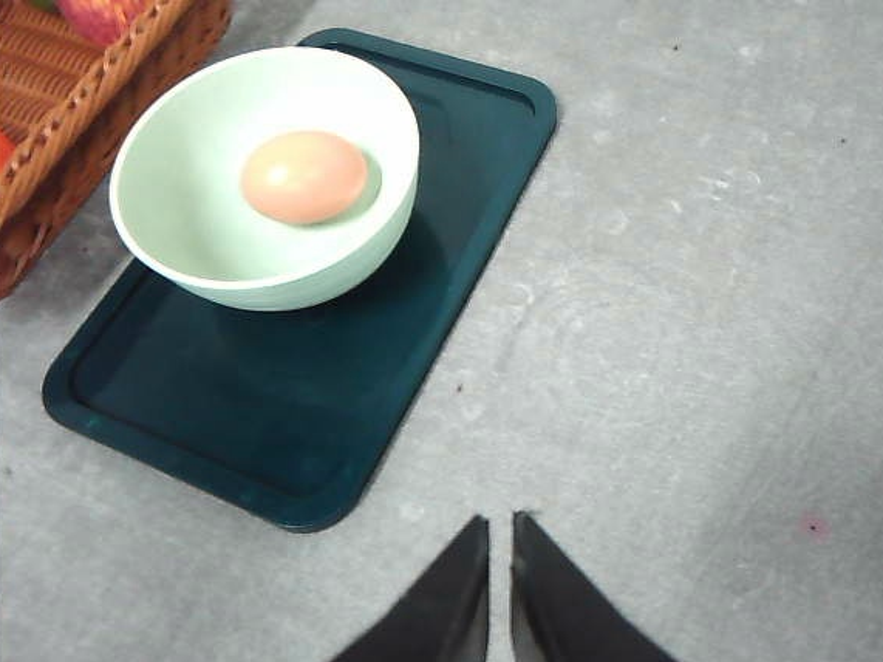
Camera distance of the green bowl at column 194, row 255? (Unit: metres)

0.318 metres

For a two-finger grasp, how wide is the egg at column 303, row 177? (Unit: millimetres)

60 millimetres

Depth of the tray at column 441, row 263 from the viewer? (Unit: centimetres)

34.4 centimetres

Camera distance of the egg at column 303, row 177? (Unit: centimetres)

32.7 centimetres

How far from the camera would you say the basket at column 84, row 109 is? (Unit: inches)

12.4 inches

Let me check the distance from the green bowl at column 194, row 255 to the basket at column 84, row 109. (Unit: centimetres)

8.1 centimetres

